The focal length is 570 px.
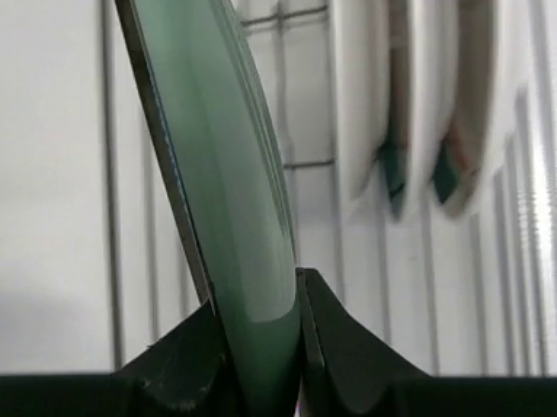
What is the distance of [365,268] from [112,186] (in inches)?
8.70

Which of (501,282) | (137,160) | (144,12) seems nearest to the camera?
(144,12)

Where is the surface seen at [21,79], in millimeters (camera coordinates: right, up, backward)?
(-230, 116, -508)

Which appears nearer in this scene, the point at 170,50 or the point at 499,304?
the point at 170,50

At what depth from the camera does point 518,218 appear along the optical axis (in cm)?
37.5

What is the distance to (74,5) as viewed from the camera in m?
0.493

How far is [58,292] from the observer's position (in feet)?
1.620

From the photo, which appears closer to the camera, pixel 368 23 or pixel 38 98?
pixel 368 23

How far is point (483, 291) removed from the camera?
0.382 m

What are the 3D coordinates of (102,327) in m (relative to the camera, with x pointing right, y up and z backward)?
(-0.147, -0.099, -0.479)

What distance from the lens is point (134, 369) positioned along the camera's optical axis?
0.268ft

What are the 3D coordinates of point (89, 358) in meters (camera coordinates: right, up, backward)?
(-0.159, -0.126, -0.482)

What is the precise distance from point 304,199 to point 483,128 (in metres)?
0.213

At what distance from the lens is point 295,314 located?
106 mm

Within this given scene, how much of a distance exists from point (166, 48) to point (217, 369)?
0.047 metres

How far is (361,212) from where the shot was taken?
0.408 meters

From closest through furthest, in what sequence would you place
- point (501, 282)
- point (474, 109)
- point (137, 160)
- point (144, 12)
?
1. point (144, 12)
2. point (474, 109)
3. point (501, 282)
4. point (137, 160)

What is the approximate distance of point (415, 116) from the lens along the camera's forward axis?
22.0 cm

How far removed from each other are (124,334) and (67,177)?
14.2 centimetres

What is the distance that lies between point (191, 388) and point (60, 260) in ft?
1.500

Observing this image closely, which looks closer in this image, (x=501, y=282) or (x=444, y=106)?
(x=444, y=106)

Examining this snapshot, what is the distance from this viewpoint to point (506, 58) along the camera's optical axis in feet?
0.658

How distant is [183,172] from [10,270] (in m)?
0.486
